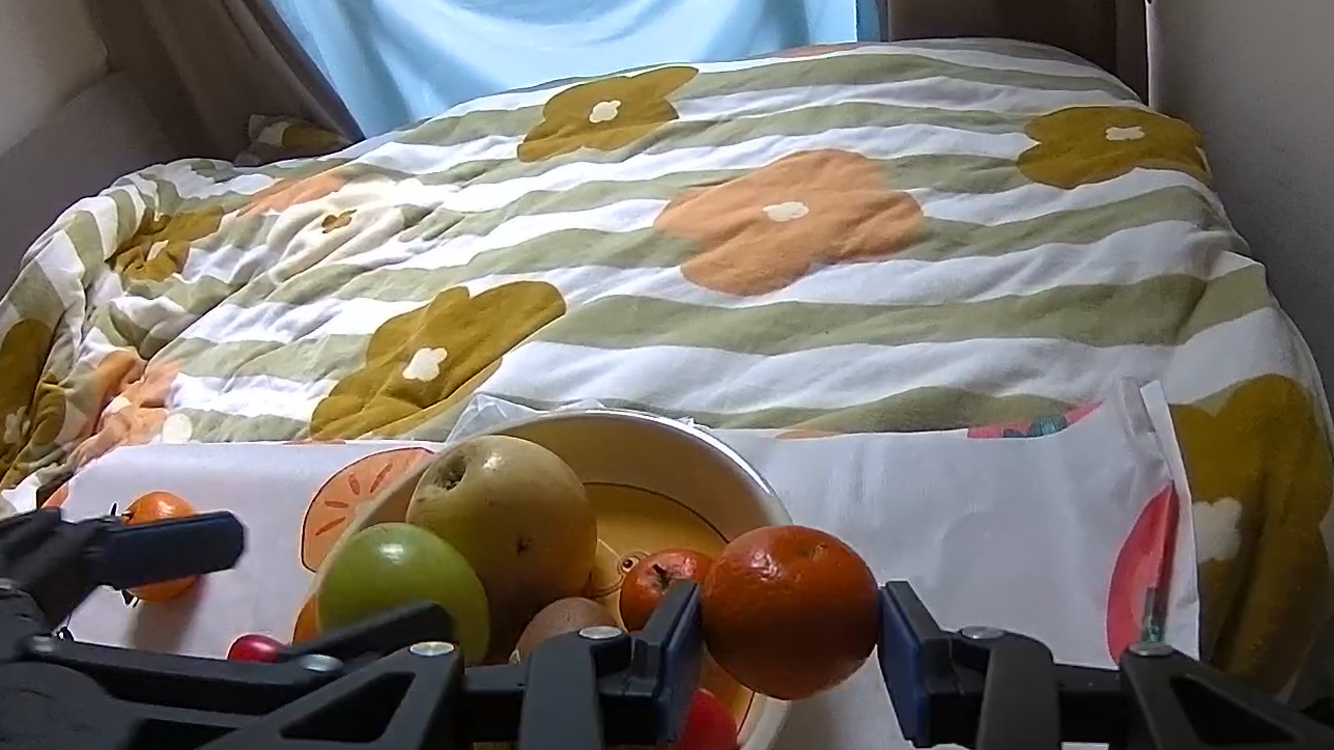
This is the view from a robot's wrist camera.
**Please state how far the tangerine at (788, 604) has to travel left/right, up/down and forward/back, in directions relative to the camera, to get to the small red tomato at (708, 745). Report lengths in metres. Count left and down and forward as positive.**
0.023, 0.066, 0.087

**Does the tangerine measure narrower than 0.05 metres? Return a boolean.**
true

